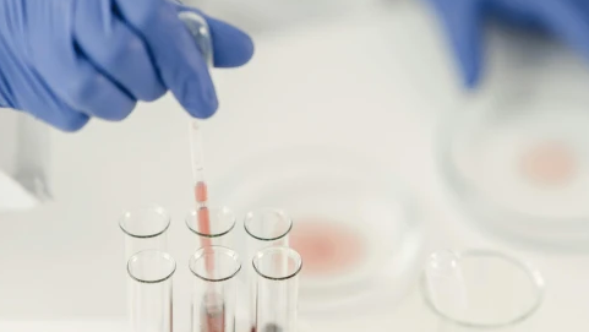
What is the true 3D distance from the test tube with red liquid at (258, 240) to the petri dish at (558, 163) (cm)? Answer: 23.0
Which object lies further away from the lens, the test tube with red liquid at (258, 240) or the petri dish at (558, 163)? Answer: petri dish
